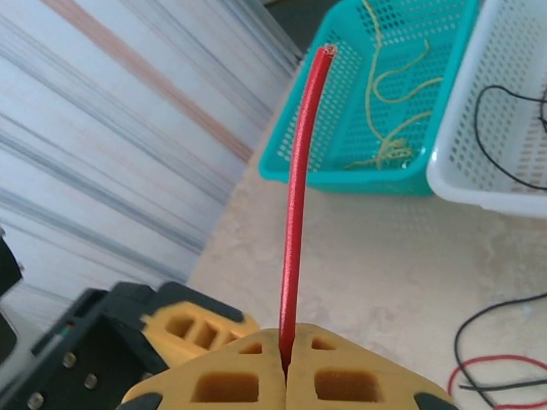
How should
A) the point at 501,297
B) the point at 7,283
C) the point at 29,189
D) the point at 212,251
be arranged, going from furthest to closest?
the point at 212,251, the point at 29,189, the point at 501,297, the point at 7,283

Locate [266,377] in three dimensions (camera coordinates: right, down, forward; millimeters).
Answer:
(-1, 30, 69)

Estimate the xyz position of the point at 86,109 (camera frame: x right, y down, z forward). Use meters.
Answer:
(-0.307, -0.157, 0.665)

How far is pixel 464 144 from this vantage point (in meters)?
0.414

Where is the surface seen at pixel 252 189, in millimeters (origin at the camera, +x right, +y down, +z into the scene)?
(-39, -30, 758)

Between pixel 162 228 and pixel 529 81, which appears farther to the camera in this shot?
pixel 162 228

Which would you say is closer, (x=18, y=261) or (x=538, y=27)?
(x=538, y=27)

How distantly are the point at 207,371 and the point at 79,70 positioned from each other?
0.696 m

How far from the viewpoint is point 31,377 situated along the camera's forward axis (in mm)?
146

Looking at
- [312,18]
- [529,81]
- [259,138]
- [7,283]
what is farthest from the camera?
[312,18]

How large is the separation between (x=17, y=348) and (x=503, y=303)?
40.3 cm

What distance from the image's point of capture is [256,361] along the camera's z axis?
0.075m

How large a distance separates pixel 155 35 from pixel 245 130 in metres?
0.258

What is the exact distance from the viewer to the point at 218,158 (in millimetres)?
843

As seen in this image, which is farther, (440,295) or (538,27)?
(538,27)

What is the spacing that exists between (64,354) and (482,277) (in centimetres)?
39.9

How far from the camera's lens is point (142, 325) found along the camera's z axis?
0.522 ft

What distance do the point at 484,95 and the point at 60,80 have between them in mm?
606

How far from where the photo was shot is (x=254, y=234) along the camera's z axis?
2.265ft

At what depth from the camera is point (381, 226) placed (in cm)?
52.9

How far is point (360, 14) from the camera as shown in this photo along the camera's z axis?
0.660 metres

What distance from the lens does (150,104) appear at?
734 millimetres

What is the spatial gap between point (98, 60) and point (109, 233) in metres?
0.292
